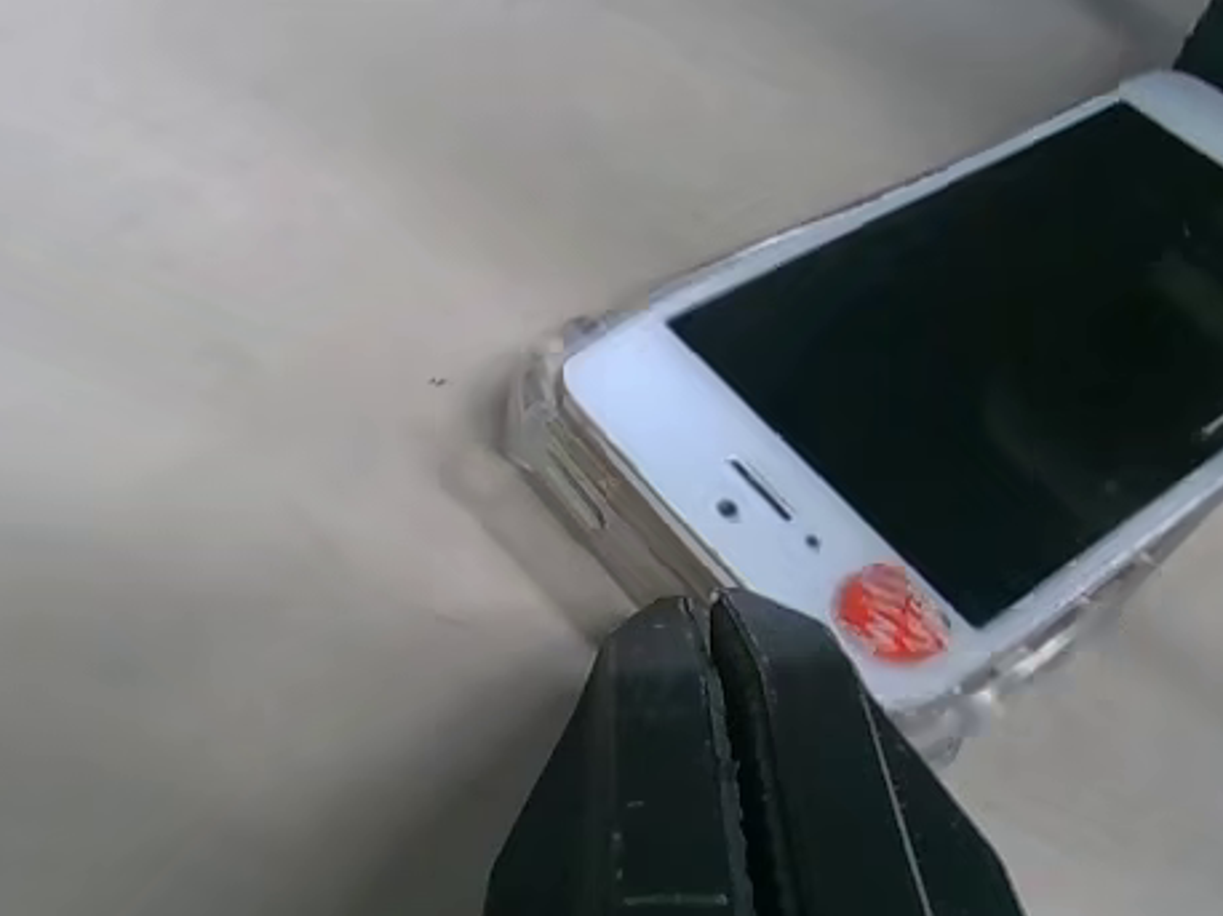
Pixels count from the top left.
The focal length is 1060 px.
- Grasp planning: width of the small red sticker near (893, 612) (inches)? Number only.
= 0.4
